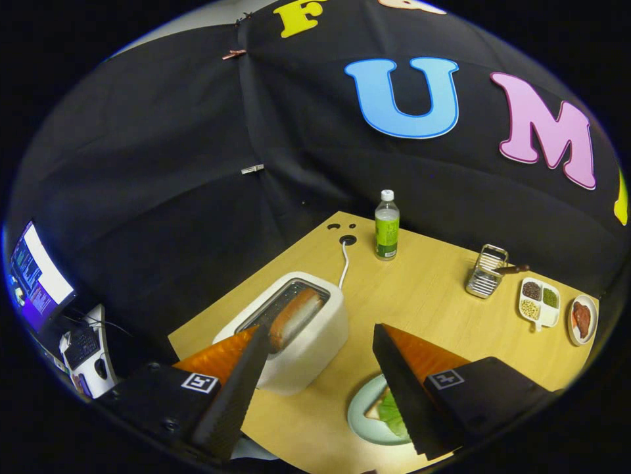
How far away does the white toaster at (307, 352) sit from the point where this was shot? 24.1 centimetres.
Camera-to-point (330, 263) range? 59.2 centimetres.
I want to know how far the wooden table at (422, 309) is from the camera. 40.5 centimetres.
